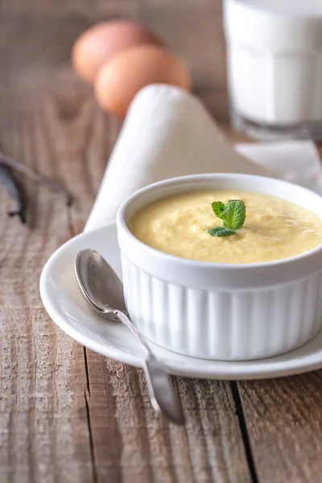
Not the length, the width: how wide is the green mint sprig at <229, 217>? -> about 0.6 in
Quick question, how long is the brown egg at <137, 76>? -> about 2.2 in
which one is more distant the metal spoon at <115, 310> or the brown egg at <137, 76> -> the brown egg
